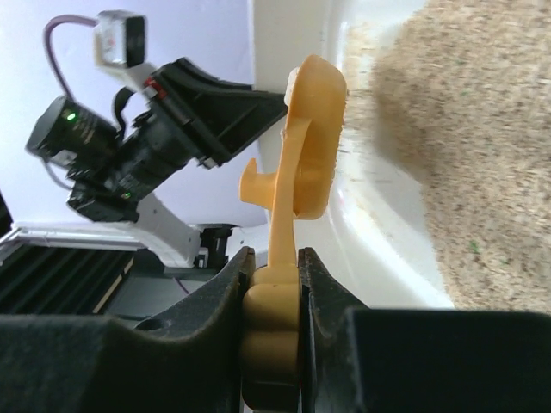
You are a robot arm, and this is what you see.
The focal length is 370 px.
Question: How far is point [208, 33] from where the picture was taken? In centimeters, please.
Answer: 69.8 cm

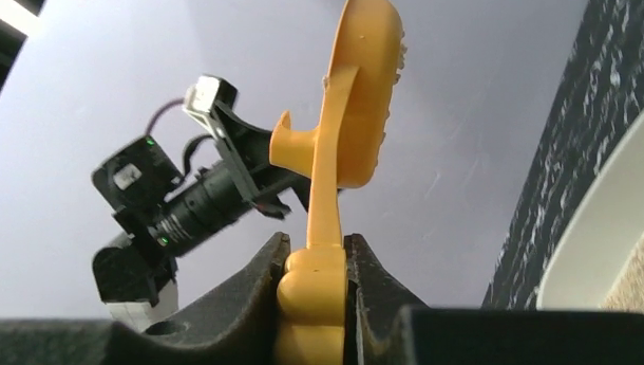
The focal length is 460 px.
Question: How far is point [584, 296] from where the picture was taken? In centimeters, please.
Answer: 46.3 cm

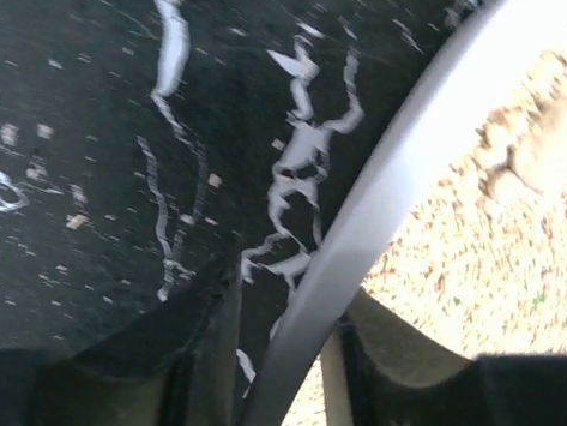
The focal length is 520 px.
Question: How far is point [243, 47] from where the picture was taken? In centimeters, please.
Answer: 15.1 cm

